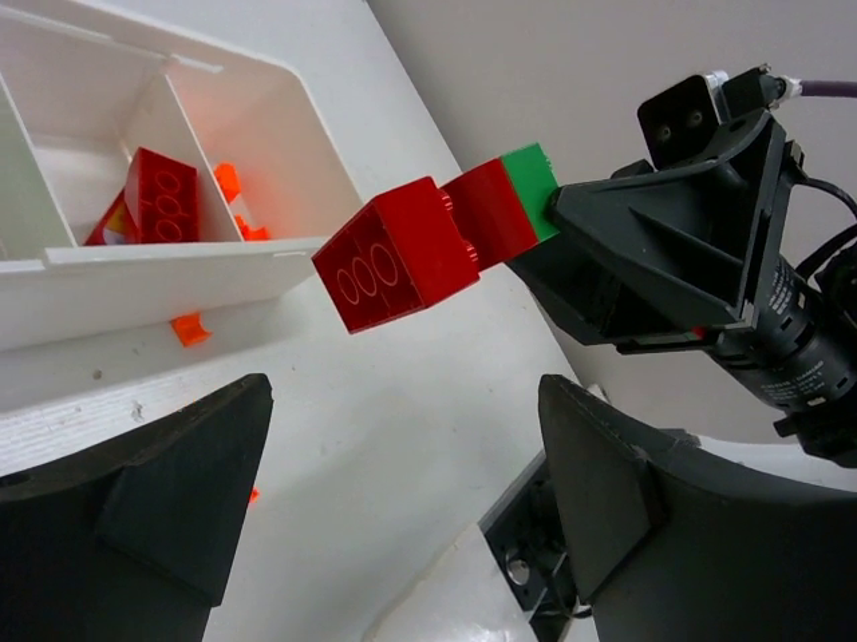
How far left or right of the fingertips is the green brick located at (x=528, y=166)? -> right by 39 mm
How far away along the pointing direction is the green brick located at (x=528, y=166) from the gripper fingertips? -> 73 mm
